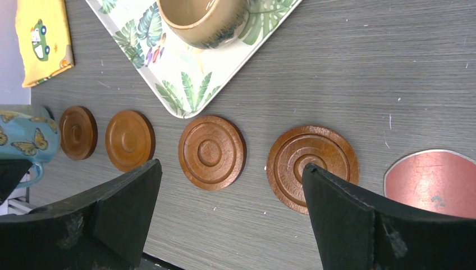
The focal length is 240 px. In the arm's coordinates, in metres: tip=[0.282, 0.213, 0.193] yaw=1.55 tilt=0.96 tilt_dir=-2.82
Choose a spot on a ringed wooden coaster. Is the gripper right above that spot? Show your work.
Ringed wooden coaster: pixel (311, 143)
Spot straight below the gripper: (291, 153)
Error right in the image ~ 0.025 m
Error up in the image ~ 0.012 m
Image right, in the arm's axes = (cos(yaw), sin(yaw)) = (cos(1.55), sin(1.55)) = (0.021, 1.000)
Image up, in the arm's axes = (-sin(yaw), cos(yaw)) = (-1.000, 0.021)
Move = error right * image right + error up * image up = 0.025 * (0.021, 1.000) + 0.012 * (-1.000, 0.021) = (-0.011, 0.025) m
Goal = tip + move = (0.282, 0.213) + (-0.011, 0.025) = (0.271, 0.238) m
Distance to move = sqrt((-0.011)**2 + 0.025**2) = 0.027 m
Lined up (within 0.02 m)? 0.027 >= 0.02, so no
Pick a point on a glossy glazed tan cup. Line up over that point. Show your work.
Glossy glazed tan cup: pixel (207, 22)
Spot straight below the gripper: (291, 153)
Error right in the image ~ -0.068 m
Error up in the image ~ 0.141 m
Image right, in the arm's axes = (cos(yaw), sin(yaw)) = (cos(1.55), sin(1.55)) = (0.021, 1.000)
Image up, in the arm's axes = (-sin(yaw), cos(yaw)) = (-1.000, 0.021)
Move = error right * image right + error up * image up = -0.068 * (0.021, 1.000) + 0.141 * (-1.000, 0.021) = (-0.142, -0.065) m
Goal = tip + move = (0.282, 0.213) + (-0.142, -0.065) = (0.140, 0.148) m
Distance to move = sqrt((-0.142)**2 + (-0.065)**2) = 0.156 m
Lined up to begin with (within 0.02 m)? 0.156 >= 0.02, so no
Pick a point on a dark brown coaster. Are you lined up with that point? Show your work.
Dark brown coaster: pixel (129, 132)
Spot straight below the gripper: (291, 153)
Error right in the image ~ -0.281 m
Error up in the image ~ 0.031 m
Image right, in the arm's axes = (cos(yaw), sin(yaw)) = (cos(1.55), sin(1.55)) = (0.021, 1.000)
Image up, in the arm's axes = (-sin(yaw), cos(yaw)) = (-1.000, 0.021)
Move = error right * image right + error up * image up = -0.281 * (0.021, 1.000) + 0.031 * (-1.000, 0.021) = (-0.037, -0.280) m
Goal = tip + move = (0.282, 0.213) + (-0.037, -0.280) = (0.245, -0.067) m
Distance to move = sqrt((-0.037)**2 + (-0.280)**2) = 0.282 m
Lined up (within 0.02 m)? 0.282 >= 0.02, so no
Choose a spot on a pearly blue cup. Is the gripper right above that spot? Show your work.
Pearly blue cup: pixel (28, 132)
Spot straight below the gripper: (291, 153)
Error right in the image ~ -0.390 m
Error up in the image ~ 0.030 m
Image right, in the arm's axes = (cos(yaw), sin(yaw)) = (cos(1.55), sin(1.55)) = (0.021, 1.000)
Image up, in the arm's axes = (-sin(yaw), cos(yaw)) = (-1.000, 0.021)
Move = error right * image right + error up * image up = -0.390 * (0.021, 1.000) + 0.030 * (-1.000, 0.021) = (-0.038, -0.389) m
Goal = tip + move = (0.282, 0.213) + (-0.038, -0.389) = (0.244, -0.176) m
Distance to move = sqrt((-0.038)**2 + (-0.389)**2) = 0.391 m
Lined up (within 0.02 m)? 0.391 >= 0.02, so no
